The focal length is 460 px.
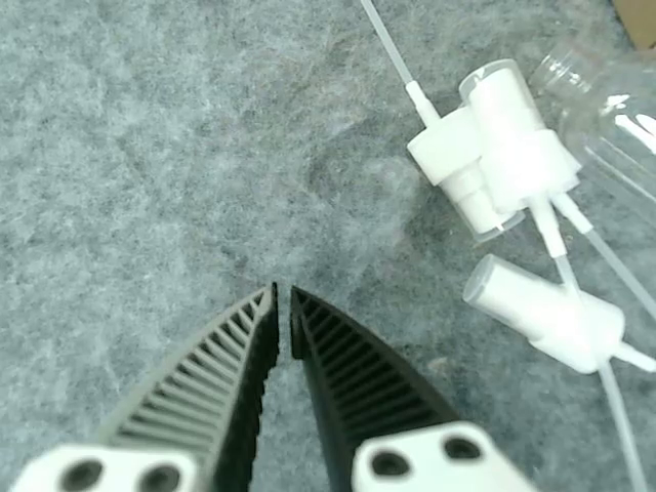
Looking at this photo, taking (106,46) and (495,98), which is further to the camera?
(106,46)

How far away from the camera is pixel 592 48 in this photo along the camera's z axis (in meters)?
0.156

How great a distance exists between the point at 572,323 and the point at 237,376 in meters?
0.092

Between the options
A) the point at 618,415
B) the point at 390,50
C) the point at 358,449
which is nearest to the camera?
the point at 358,449

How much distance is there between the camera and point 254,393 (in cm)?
10.3

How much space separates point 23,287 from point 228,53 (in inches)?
4.03

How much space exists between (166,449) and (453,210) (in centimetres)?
10.8

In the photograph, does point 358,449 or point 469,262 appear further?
point 469,262

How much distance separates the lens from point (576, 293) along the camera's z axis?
130 mm

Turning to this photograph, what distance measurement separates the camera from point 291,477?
0.444ft

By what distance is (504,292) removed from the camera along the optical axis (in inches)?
5.16

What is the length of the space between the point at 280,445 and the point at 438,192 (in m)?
0.092

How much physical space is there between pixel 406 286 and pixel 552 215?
4.8 centimetres

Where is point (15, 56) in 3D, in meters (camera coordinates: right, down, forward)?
(-0.110, -0.069, 0.163)

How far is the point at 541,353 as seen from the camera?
0.458ft

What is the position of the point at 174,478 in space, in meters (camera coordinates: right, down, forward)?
(-0.023, 0.034, 0.069)

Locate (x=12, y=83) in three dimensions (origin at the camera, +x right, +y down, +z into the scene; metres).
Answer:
(-0.110, -0.058, 0.161)

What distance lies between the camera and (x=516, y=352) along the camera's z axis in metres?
0.140

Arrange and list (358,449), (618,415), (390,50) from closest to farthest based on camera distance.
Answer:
(358,449) → (618,415) → (390,50)

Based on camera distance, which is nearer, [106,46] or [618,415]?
[618,415]

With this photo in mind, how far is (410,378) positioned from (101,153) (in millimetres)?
126

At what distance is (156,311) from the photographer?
0.474 feet

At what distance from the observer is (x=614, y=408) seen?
0.136 meters
